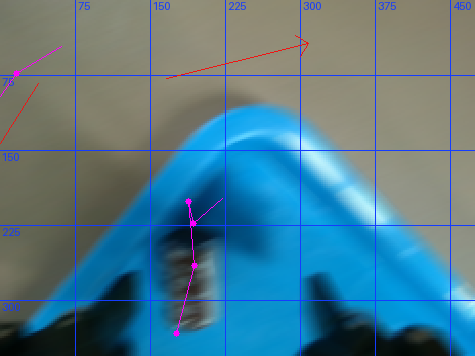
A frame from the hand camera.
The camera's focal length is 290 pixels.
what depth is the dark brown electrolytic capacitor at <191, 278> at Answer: 135 mm
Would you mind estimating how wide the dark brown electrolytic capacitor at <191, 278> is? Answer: 26 mm
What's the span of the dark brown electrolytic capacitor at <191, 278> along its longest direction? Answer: 50 mm
